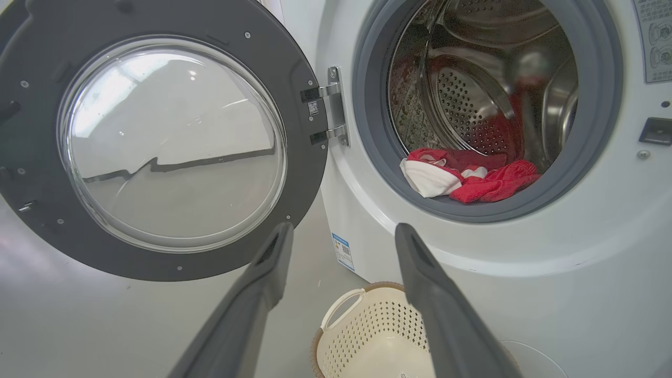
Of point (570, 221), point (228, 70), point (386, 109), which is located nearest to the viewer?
point (570, 221)

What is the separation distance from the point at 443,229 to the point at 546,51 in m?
0.40

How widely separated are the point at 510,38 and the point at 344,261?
0.63 m

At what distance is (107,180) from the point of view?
0.31m

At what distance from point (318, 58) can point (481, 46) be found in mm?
366

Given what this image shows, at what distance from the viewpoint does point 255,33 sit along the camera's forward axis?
0.34 m

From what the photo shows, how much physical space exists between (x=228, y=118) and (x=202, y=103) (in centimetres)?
3.7

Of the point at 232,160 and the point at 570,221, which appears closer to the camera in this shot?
the point at 570,221

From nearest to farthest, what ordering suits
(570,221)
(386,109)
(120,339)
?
(570,221) < (386,109) < (120,339)

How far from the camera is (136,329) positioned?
61.4 centimetres

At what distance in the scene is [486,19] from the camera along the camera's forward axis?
19.26 inches

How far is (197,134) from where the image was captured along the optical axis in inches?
13.69

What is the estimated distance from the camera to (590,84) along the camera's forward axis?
20.0cm

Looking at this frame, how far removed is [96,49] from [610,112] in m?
0.51

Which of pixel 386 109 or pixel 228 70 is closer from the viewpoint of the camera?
pixel 228 70

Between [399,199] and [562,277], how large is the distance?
9.11 inches

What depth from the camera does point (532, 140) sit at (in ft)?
1.82

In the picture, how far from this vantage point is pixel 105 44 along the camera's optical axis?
27.5 centimetres

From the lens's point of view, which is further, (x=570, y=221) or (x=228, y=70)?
(x=228, y=70)

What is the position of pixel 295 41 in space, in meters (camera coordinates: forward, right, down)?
(0.383, -0.056, -0.220)

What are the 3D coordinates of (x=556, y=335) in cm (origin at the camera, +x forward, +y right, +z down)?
(30.5, 27.9, 18.5)

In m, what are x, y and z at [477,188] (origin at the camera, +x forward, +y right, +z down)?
(0.356, 0.201, 0.000)

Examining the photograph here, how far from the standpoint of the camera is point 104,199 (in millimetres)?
316
